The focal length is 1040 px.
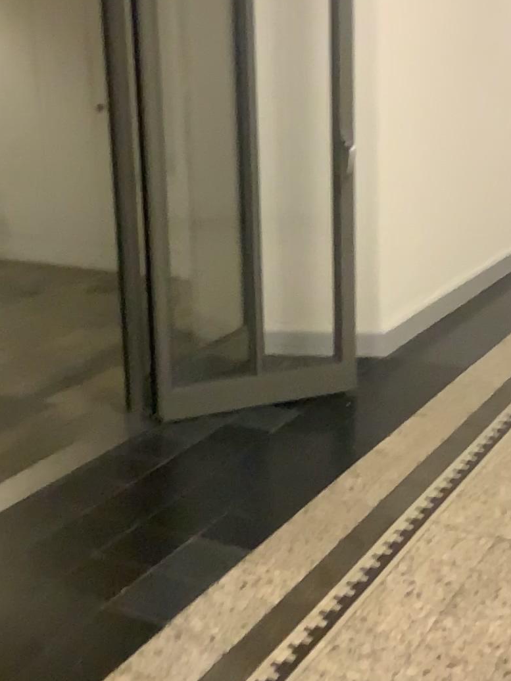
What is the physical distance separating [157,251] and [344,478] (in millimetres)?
1377

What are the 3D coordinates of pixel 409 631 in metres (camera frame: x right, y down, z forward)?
(0.38, 0.72, 2.62)

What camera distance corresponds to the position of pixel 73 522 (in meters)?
3.22

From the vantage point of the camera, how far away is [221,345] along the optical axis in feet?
14.5

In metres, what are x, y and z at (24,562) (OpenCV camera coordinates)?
(-0.64, 0.62, 3.01)

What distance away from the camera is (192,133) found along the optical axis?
4733 millimetres

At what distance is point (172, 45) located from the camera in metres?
4.64

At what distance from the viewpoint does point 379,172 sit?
4.48 meters

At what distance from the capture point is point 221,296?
4.75 metres

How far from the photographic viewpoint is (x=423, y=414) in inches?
156

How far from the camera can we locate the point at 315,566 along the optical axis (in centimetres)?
293

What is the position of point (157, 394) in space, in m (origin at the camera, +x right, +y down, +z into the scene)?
(-0.37, 0.21, 4.05)

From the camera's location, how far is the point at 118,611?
276cm
